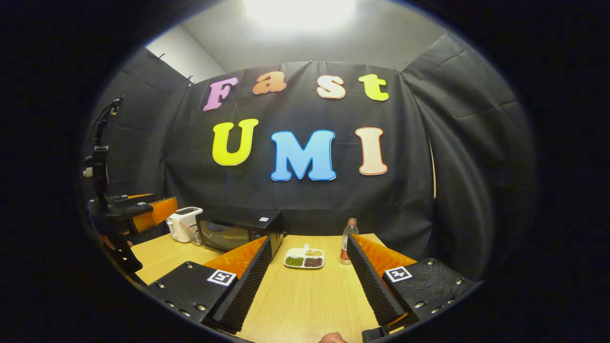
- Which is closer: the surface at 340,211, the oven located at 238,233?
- The oven located at 238,233
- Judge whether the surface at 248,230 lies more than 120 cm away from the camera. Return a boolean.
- False
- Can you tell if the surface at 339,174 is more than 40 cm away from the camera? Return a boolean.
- True
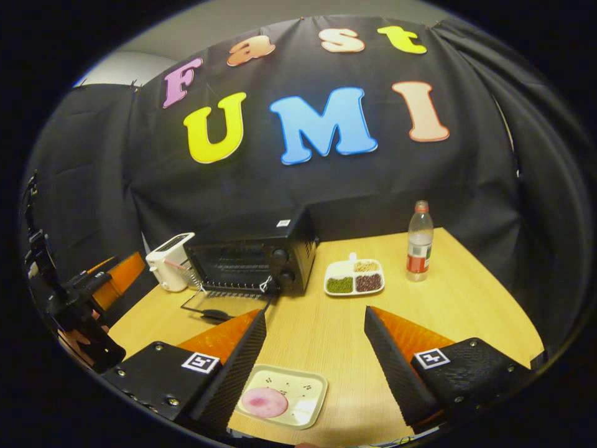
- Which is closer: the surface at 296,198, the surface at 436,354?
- The surface at 436,354
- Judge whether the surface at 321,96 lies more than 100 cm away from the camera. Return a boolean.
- False
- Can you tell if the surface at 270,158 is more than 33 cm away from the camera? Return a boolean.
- True
